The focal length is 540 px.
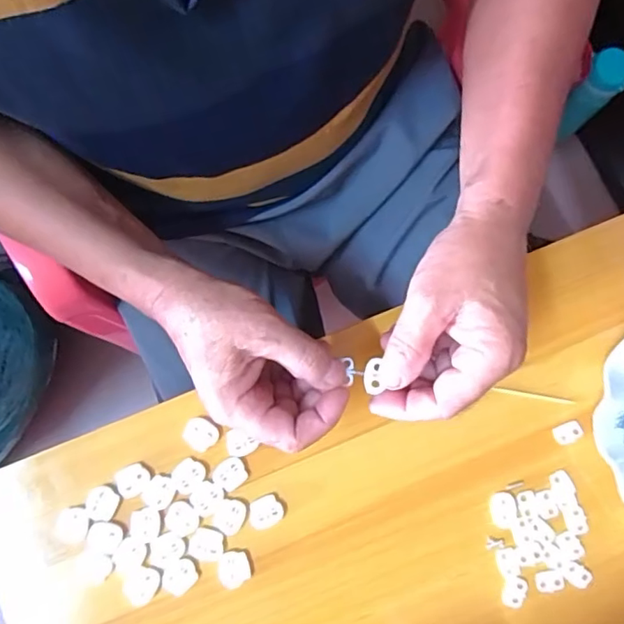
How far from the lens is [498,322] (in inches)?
11.33

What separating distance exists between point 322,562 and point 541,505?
0.523ft

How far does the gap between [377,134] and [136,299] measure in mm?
248

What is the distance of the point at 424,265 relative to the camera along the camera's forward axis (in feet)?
0.991

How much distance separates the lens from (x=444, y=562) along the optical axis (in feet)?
1.242

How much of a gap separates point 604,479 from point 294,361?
10.52 inches

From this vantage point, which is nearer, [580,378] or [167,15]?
[167,15]

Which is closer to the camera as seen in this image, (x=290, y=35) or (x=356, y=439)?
(x=290, y=35)

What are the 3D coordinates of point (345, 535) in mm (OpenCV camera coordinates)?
(23, 157, 380)

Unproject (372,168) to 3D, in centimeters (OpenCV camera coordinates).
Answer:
(5.3, -12.6, 47.9)

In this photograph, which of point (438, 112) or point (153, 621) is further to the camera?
point (438, 112)

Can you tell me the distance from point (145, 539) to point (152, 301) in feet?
0.548

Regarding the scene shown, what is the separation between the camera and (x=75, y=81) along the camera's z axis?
276mm

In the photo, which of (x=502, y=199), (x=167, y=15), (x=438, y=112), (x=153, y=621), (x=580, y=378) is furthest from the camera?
(x=438, y=112)

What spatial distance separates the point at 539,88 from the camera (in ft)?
1.035

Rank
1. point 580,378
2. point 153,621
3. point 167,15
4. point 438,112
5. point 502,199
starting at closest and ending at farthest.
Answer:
point 167,15
point 502,199
point 153,621
point 580,378
point 438,112

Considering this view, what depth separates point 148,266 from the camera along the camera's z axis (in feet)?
1.086

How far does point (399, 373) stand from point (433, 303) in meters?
0.047

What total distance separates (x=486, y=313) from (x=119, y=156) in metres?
0.257

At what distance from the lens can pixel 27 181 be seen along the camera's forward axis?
34.1 cm

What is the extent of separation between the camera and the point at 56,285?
16.30 inches

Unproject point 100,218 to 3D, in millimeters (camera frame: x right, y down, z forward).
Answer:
(-136, -60, 348)

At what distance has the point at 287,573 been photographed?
1.227ft
